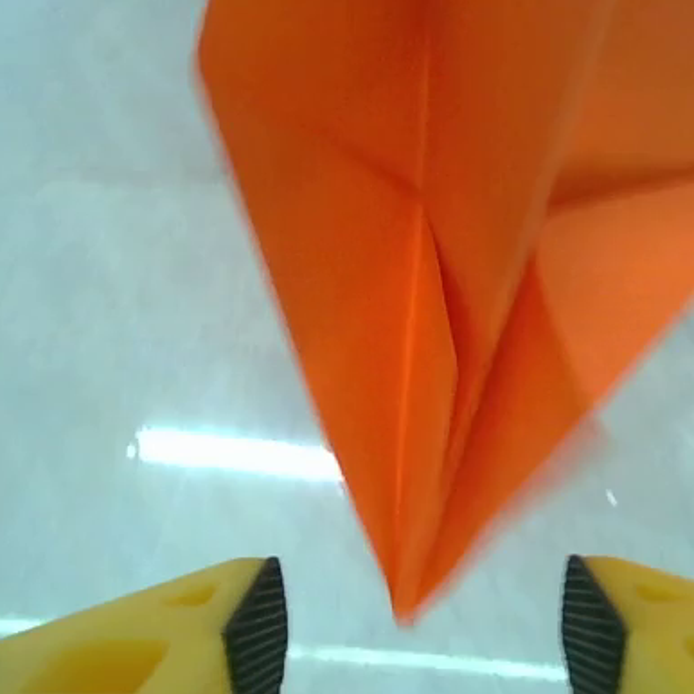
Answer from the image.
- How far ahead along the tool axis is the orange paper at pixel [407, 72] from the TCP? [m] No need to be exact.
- 0.06 metres
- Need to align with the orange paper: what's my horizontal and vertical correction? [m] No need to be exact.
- left by 0.00 metres / up by 0.06 metres
